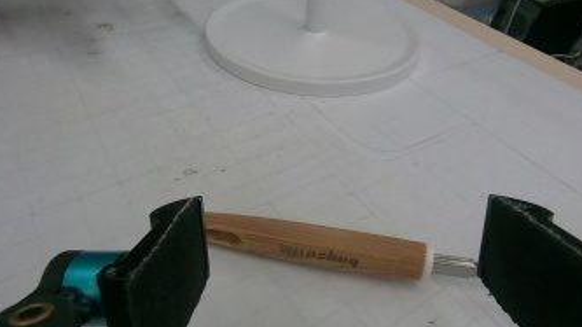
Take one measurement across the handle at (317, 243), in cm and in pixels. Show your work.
Actual size ≈ 2.0 cm
Endpoints: (314, 265), (320, 225)
Apparent size = √((320 - 314)² + (265 - 225)²) = 40 px
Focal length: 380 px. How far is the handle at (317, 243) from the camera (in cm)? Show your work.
Depth = focal length · actual size / apparent size = 380 · 2.0 / 40 = 19.0 cm
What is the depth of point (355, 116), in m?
0.286
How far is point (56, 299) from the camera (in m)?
0.063
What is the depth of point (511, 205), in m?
0.090
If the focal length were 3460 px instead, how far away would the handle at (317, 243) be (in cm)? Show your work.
Depth = focal length · actual size / apparent size = 3460 · 2.0 / 40 = 173.0 cm
